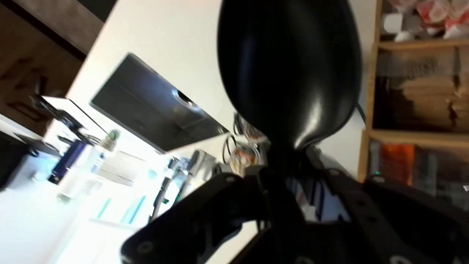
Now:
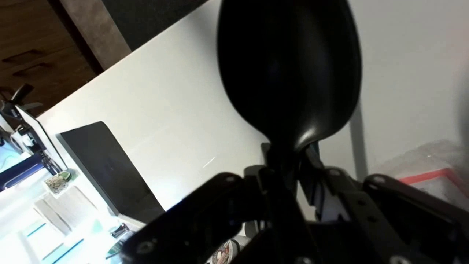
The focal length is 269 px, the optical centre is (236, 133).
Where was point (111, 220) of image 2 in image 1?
[161, 161]
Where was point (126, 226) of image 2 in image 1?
[175, 157]
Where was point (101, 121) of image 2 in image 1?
[130, 53]
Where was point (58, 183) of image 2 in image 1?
[108, 143]
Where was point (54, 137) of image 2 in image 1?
[87, 107]
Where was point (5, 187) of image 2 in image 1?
[67, 168]
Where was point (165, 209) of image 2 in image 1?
[203, 108]
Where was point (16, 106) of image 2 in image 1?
[43, 97]
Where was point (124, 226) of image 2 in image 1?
[174, 158]
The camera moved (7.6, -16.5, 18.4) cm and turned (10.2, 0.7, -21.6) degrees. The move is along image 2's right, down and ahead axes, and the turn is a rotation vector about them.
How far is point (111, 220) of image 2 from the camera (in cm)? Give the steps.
Same point in image 1: (161, 161)
Lens distortion: small
Without the rotation = (161, 161) rotated by (-10.2, -0.7, 21.6) degrees = (141, 178)
Disparity in y = 178 − 220 = -42 px
Pixels from centre = 178 − 133 = 45 px
Depth = (focal length × move down − pixels from centre × move ahead) ÷ disparity = (269 × (-16.5) − 45 × 18.4) ÷ (-42) = (-4438.5 − 828) ÷ (-42) = -5266.5 ÷ (-42) = 125.4 cm
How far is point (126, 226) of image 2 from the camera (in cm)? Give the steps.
Same point in image 1: (175, 157)
Lens distortion: small
Without the rotation = (175, 157) rotated by (-10.2, -0.7, 21.6) degrees = (156, 180)
Disparity in y = 180 − 226 = -46 px
Pixels from centre = 180 − 133 = 47 px
Depth = (focal length × move down − pixels from centre × move ahead) ÷ disparity = (269 × (-16.5) − 47 × 18.4) ÷ (-46) = (-4438.5 − 864.8) ÷ (-46) = -5303.3 ÷ (-46) = 115.3 cm
